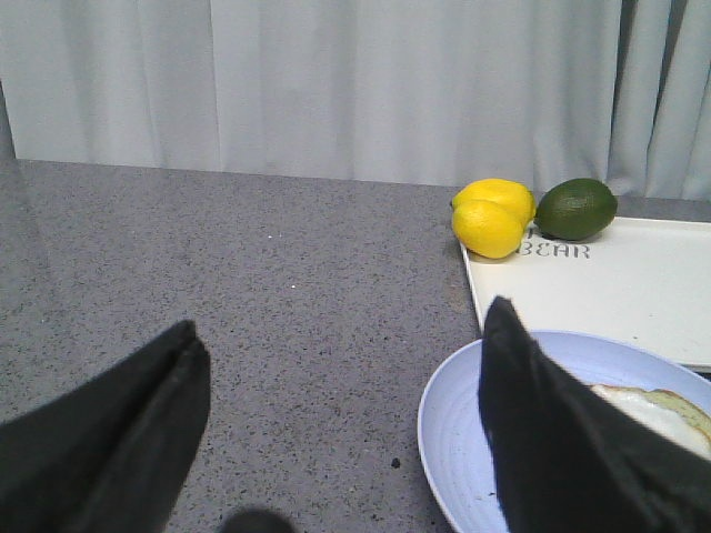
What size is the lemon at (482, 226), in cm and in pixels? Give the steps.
Real span ~ 7.4 cm
Edge pixels: (452, 214), (520, 241)
Span in the image = sqrt((520 - 452)**2 + (241 - 214)**2) = 73 px
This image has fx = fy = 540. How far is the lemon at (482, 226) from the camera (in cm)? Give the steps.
Distance = focal length * real span / span in the image = 540 * 7.4 / 73 = 54.7 cm
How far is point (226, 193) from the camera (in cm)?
70.5
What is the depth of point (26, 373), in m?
0.403
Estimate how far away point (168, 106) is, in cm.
72.2
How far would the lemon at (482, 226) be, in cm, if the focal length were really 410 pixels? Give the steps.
Distance = focal length * real span / span in the image = 410 * 7.4 / 73 = 41.6 cm
